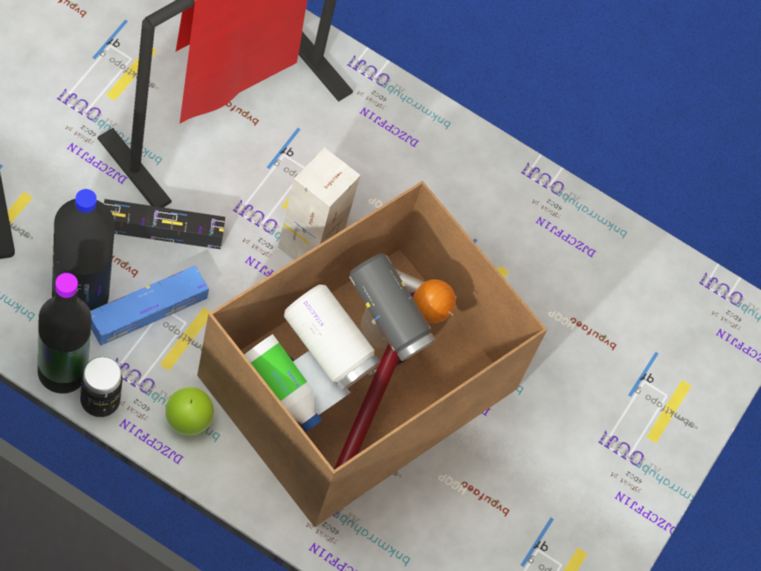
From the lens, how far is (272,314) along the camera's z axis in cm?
329.6

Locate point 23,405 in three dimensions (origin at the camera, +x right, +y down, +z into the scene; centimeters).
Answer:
(-68.4, 23.0, 413.6)

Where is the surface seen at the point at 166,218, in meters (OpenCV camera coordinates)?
(-0.334, -0.105, 3.370)

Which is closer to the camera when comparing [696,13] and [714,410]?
[714,410]

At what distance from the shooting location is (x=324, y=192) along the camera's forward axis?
10.566ft

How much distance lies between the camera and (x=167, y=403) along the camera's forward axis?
3230 mm

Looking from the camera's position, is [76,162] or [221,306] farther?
[76,162]

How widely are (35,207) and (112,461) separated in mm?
854

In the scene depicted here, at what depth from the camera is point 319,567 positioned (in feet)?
10.49

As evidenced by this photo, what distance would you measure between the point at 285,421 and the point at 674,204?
1.70 metres

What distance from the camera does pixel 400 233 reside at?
338.6 centimetres

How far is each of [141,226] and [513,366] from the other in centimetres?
62.3

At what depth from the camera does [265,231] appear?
3.43m

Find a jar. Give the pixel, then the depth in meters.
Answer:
[101,386], 3.166 meters

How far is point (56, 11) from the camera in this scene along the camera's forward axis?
355.8 centimetres

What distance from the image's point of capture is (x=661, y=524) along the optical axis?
10.864 ft

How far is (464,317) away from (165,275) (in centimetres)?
47.2

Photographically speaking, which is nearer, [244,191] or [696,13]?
[244,191]
